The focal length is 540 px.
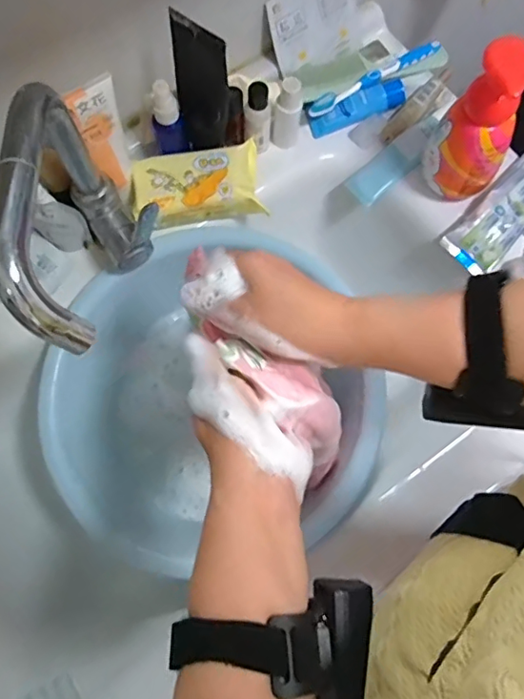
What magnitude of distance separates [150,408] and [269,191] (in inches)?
10.92

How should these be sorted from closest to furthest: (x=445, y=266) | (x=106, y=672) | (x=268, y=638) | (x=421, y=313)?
(x=268, y=638), (x=421, y=313), (x=106, y=672), (x=445, y=266)

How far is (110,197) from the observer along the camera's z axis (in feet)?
1.588

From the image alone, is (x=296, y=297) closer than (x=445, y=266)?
Yes

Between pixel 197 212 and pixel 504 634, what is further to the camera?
pixel 197 212

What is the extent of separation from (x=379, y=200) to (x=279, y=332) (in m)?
0.306

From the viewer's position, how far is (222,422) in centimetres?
31.4

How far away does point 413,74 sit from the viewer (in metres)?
0.598

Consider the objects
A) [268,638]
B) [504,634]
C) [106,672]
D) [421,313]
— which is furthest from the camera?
[106,672]

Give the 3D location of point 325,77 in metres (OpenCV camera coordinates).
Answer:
(0.070, -0.299, 0.585)

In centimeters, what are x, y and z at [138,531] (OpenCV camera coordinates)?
(-11.1, 16.4, 49.0)

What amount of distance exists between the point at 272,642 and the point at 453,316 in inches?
7.57

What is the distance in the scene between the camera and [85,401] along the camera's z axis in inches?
21.23

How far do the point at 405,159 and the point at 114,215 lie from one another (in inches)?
12.13

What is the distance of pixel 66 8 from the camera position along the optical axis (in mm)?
534

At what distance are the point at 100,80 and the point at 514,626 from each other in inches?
17.76

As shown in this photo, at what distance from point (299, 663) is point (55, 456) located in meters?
0.309

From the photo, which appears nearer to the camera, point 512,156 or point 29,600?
point 29,600

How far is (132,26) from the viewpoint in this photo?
0.556 m

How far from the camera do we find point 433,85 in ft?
1.894

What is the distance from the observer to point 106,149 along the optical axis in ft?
1.537

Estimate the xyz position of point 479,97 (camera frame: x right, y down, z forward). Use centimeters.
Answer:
(18.7, -21.7, 45.8)

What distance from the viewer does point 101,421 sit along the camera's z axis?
551 mm
